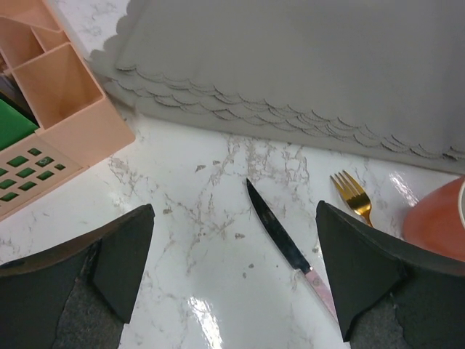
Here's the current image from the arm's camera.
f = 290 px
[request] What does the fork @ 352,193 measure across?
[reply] 24 mm
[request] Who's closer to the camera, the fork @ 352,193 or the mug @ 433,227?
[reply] the mug
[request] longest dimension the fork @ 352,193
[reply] 58 mm
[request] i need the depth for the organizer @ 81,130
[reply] 280 mm
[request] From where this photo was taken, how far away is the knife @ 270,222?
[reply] 312 mm
